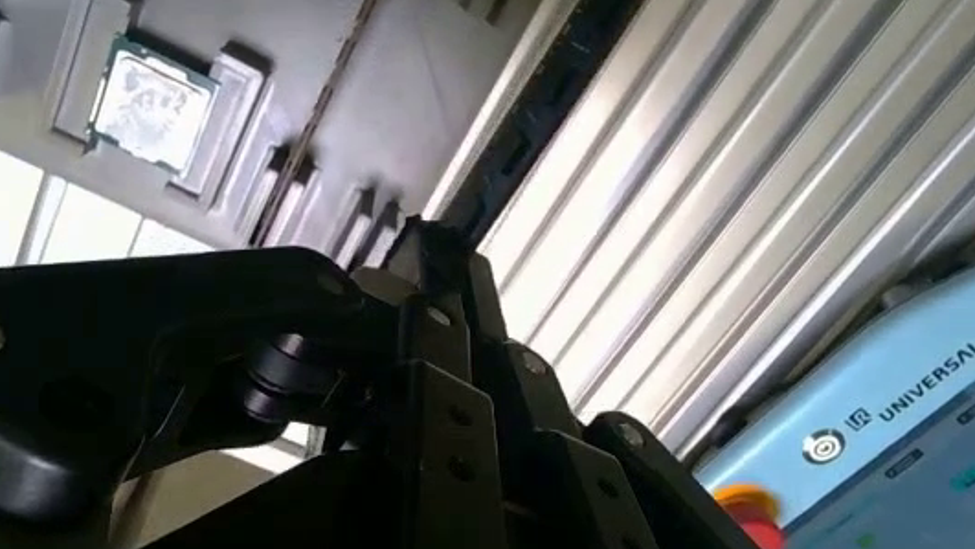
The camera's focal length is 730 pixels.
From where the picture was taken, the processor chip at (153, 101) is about 0.25 meters away.
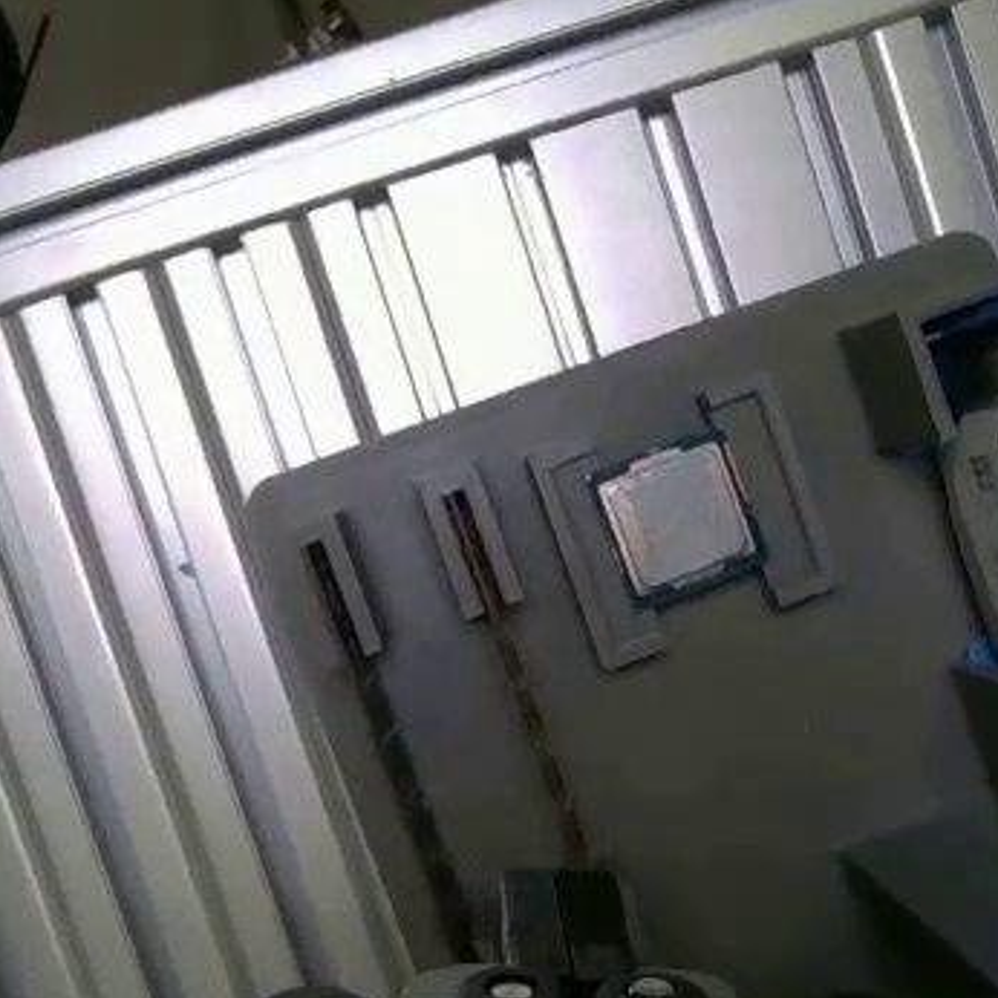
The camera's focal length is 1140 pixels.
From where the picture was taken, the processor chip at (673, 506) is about 0.28 meters away.
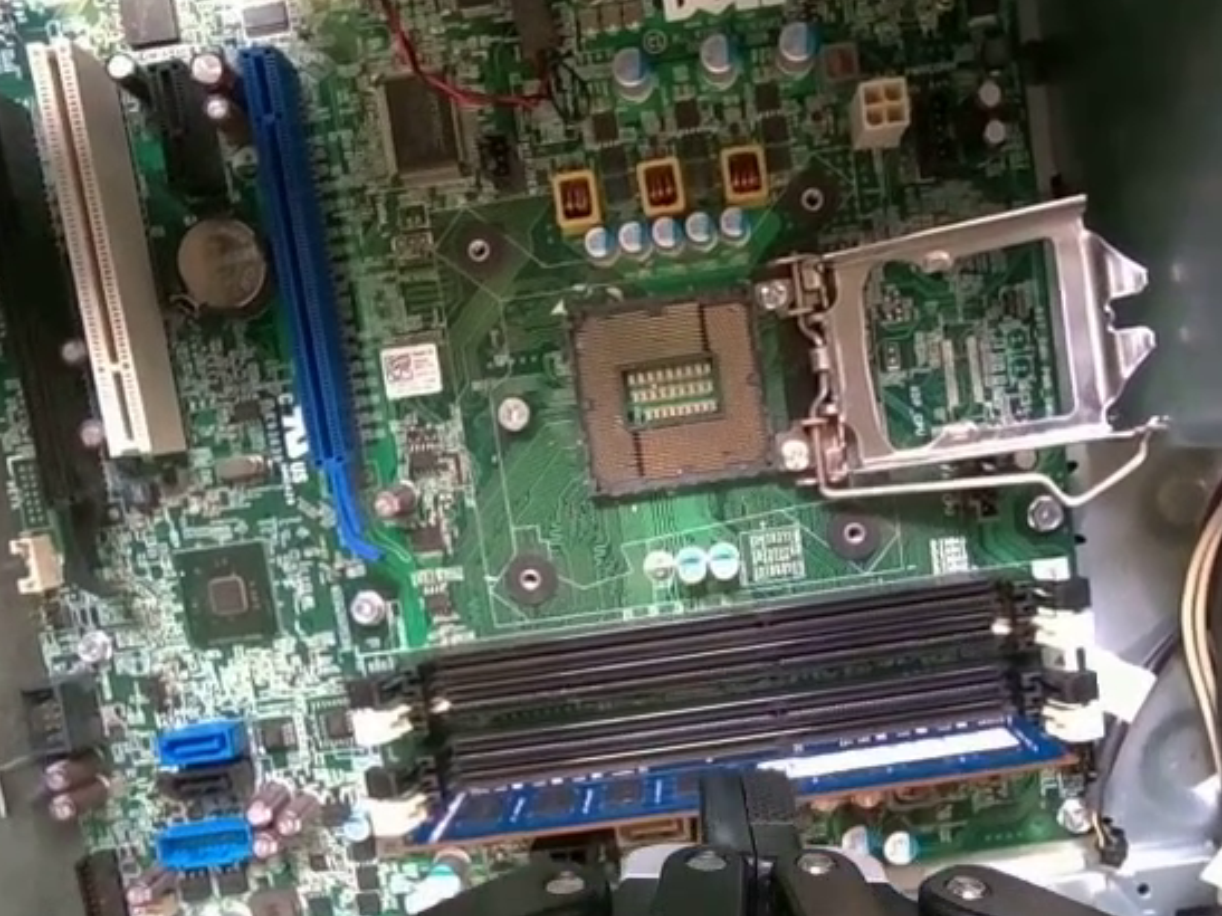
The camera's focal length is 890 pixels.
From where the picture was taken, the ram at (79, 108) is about 0.18 meters away.
